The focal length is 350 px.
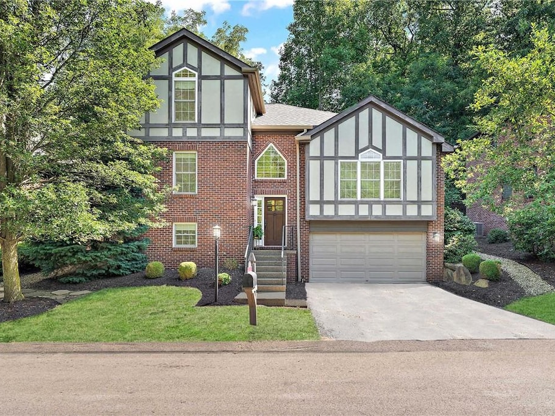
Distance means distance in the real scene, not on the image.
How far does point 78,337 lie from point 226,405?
4.49 metres

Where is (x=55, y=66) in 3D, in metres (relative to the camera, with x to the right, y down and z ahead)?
(-5.88, -3.77, 9.46)

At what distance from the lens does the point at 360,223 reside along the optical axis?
1430cm

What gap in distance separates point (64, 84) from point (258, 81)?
23.2ft

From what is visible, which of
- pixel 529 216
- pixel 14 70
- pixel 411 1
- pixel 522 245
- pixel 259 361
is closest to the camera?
pixel 259 361

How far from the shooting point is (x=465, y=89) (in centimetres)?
2386

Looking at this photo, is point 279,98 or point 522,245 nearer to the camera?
point 522,245

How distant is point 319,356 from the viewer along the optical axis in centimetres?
656

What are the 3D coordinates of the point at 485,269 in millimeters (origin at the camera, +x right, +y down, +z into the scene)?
(7530, 2227, 12465)

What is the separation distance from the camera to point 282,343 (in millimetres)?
7149

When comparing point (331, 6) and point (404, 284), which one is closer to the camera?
point (404, 284)

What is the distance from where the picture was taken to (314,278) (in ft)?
47.6

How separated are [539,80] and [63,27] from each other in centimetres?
1300

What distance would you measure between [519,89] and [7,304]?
50.6ft

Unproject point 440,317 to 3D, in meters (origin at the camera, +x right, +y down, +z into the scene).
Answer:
(4.35, 2.90, 9.20)

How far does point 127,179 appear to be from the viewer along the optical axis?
11190 mm

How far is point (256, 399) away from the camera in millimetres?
4886

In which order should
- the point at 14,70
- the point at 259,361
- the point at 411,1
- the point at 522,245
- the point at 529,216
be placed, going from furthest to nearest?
the point at 411,1, the point at 522,245, the point at 529,216, the point at 14,70, the point at 259,361

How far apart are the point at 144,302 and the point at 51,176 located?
493 cm

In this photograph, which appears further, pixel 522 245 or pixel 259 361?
pixel 522 245

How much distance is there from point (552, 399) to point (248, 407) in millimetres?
4250

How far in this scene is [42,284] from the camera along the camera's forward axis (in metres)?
11.9

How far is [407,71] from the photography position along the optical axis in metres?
27.8
